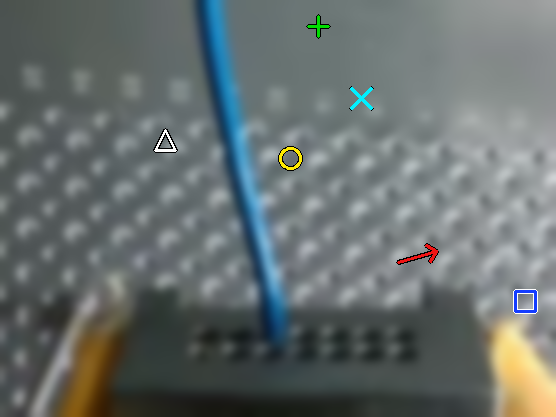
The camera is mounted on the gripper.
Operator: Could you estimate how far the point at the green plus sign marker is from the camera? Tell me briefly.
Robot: Maybe 43.0 centimeters.
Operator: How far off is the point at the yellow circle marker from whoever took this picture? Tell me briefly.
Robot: Roughly 44.7 centimeters from the viewpoint.
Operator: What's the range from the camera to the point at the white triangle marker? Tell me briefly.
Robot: Its depth is about 44.5 centimeters.
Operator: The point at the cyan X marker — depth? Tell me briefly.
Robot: I'd estimate 43.9 centimeters.
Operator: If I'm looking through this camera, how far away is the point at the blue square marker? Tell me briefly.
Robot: It's about 46.6 centimeters away.
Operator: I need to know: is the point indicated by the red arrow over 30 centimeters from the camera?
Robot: yes
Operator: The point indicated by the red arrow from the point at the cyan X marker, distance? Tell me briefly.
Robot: The distance is about 7.5 centimeters.
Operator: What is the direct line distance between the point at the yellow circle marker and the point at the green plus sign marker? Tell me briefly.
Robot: Looks like 5.6 centimeters.
